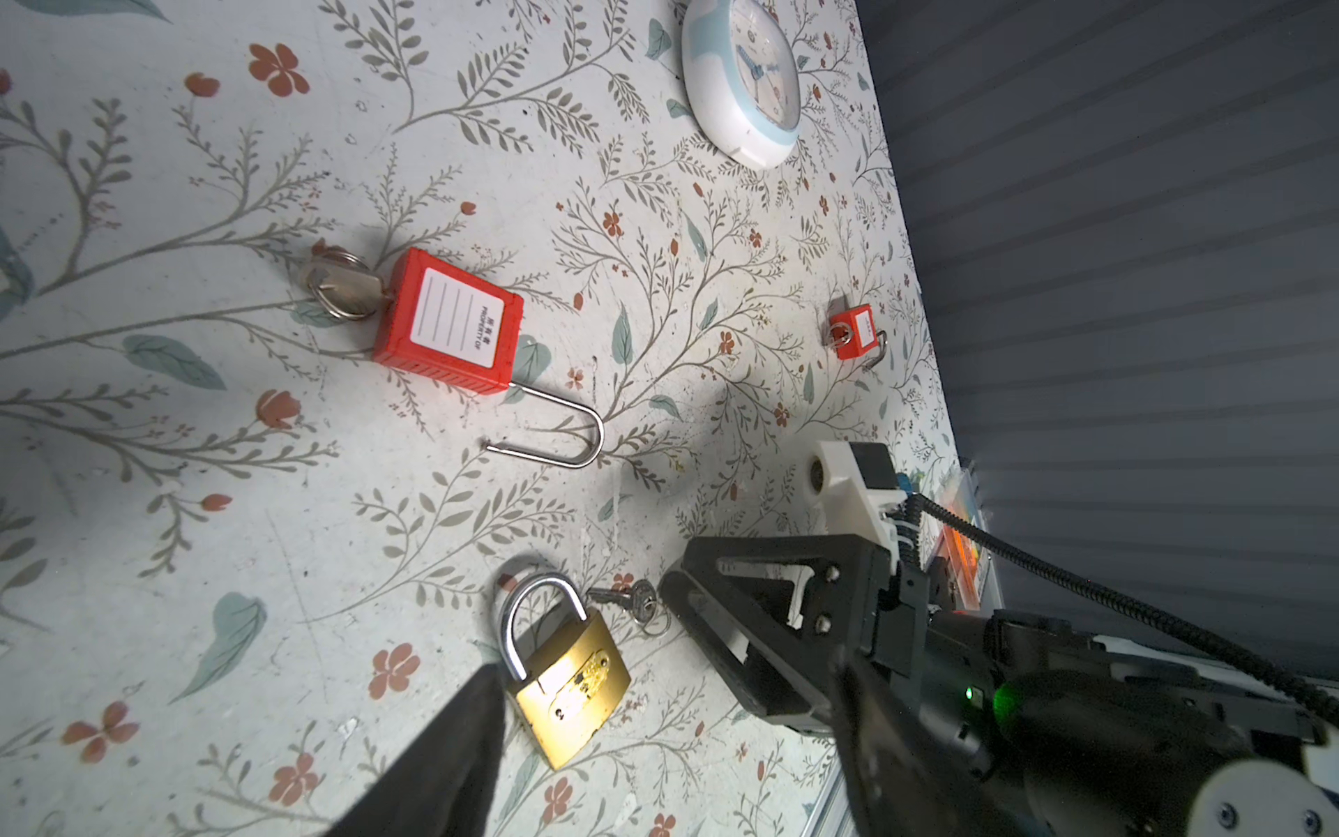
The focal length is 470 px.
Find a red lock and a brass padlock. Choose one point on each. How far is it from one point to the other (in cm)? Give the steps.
Red lock: pixel (448, 333), depth ≈ 17.5 cm
Brass padlock: pixel (569, 684), depth ≈ 19.8 cm
Gap across the image ≈ 14.1 cm
Depth gap = 19.8 − 17.5 = 2.3 cm
Distance = √(gap across the image² + depth gap²) = √(14.1² + 2.3²) = 14.3 cm
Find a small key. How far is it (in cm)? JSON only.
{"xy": [639, 600], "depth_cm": 24.9}
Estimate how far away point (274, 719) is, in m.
0.15
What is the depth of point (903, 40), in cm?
57.5
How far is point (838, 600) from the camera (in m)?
0.20
